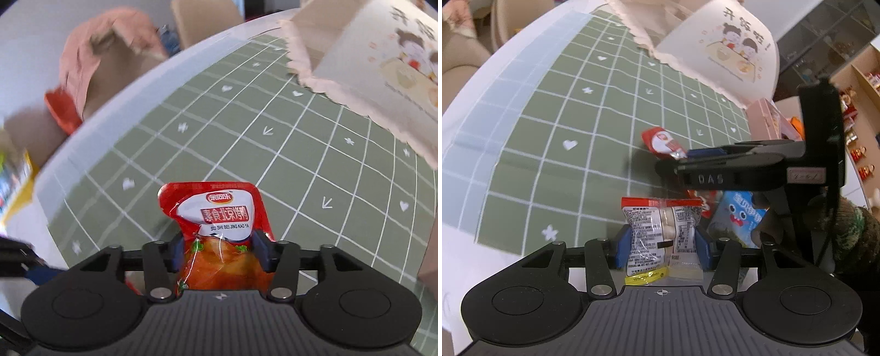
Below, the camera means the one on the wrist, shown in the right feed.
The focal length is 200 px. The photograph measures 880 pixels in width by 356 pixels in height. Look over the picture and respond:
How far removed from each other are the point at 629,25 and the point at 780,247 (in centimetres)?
56.2

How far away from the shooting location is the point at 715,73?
0.448 m

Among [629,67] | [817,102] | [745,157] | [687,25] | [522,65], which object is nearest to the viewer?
[817,102]

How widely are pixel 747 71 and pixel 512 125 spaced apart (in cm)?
53.8

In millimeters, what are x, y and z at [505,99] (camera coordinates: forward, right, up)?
(182, -194, 99)

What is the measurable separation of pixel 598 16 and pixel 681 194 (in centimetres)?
49.3

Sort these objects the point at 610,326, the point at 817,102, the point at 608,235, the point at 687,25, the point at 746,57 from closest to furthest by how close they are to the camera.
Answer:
the point at 610,326, the point at 817,102, the point at 608,235, the point at 687,25, the point at 746,57

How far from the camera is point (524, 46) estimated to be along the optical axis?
0.227 metres

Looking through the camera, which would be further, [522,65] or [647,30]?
[647,30]

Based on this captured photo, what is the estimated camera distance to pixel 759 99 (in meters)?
0.507

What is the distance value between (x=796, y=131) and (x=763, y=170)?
20.86 inches

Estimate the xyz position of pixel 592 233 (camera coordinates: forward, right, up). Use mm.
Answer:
(180, -65, -50)

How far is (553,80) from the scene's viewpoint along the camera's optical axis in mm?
231

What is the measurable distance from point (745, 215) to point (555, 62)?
37.0cm

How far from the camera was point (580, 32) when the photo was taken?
0.312m

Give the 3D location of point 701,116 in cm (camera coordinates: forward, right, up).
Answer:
(36.7, 7.4, 12.0)

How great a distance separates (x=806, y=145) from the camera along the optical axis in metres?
0.114

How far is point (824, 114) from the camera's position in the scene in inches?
3.85

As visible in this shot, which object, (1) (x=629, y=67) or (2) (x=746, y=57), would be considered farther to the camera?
(2) (x=746, y=57)

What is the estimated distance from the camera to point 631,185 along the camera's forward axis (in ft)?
0.741

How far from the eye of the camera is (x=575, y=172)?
7.78 inches

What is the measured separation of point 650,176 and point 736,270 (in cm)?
18.4
